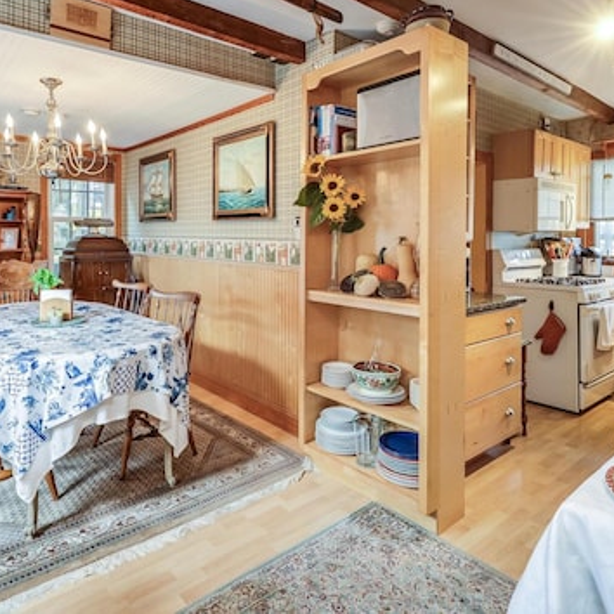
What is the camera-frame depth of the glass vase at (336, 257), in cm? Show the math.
Opposite edges: (336, 229), (334, 286)
True span across the line of sight ≈ 32.2 cm
Apparent span = sqrt((336 - 334)^2 + (286 - 229)^2) = 57 px
Focal length ≈ 470 px
Distance = focal length * true span / apparent span = 470 * 32.2 / 57 = 265.5 cm
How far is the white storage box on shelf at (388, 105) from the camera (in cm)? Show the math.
Opposite edges: (418, 71), (358, 148)
True span across the line of sight ≈ 45.6 cm
Apparent span = sqrt((418 - 358)^2 + (148 - 71)^2) = 98 px
Distance = focal length * true span / apparent span = 470 * 45.6 / 98 = 218.7 cm
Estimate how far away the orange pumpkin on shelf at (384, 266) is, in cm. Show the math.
Opposite edges: (383, 246), (383, 282)
True span across the line of sight ≈ 18.2 cm
Apparent span = 282 - 246 = 36 px
Distance = focal length * true span / apparent span = 470 * 18.2 / 36 = 237.6 cm
